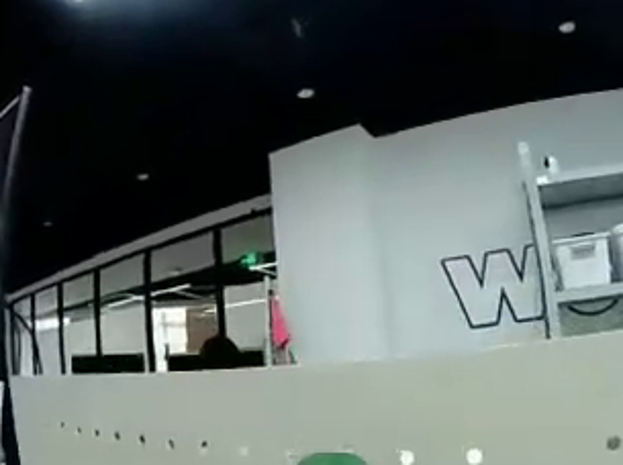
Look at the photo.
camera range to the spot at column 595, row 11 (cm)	177
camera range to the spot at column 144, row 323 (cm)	426
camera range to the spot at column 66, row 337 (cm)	484
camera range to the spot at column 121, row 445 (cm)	22
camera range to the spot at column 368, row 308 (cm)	257
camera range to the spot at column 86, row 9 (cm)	175
